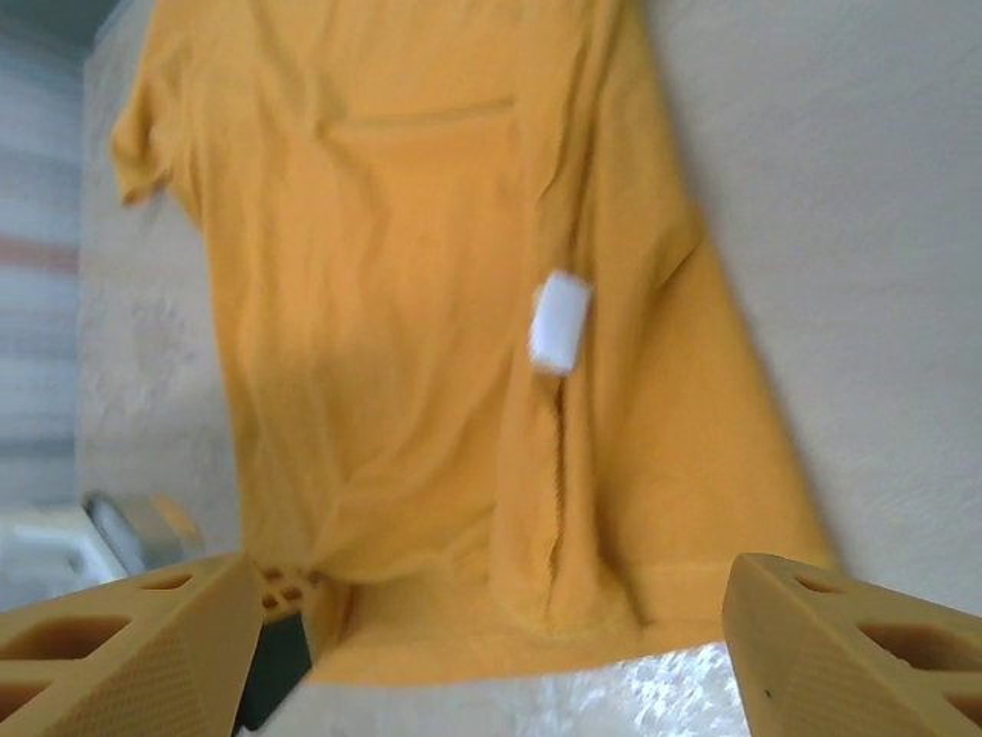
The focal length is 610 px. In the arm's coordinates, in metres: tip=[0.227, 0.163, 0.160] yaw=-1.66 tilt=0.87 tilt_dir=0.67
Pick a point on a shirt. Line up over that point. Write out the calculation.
Shirt: at (431, 307)
Going straight down, the gripper lands at: (758, 508)
Error right in the image ≈ -0.159 m
Error up in the image ≈ 0.090 m
Image right, in the arm's axes = (cos(yaw), sin(yaw)) = (cos(-1.66), sin(-1.66)) = (-0.089, -0.996)
Image up, in the arm's axes = (-sin(yaw), cos(yaw)) = (0.996, -0.089)
Move = error right * image right + error up * image up = -0.159 * (-0.089, -0.996) + 0.090 * (0.996, -0.089) = (0.104, 0.150) m
New position = tip + move = (0.227, 0.163) + (0.104, 0.150) = (0.331, 0.313) m
Distance to move = sqrt(0.104^2 + 0.150^2) = 0.183 m
Already lined up (within 0.02 m)? 0.183 >= 0.02, so no
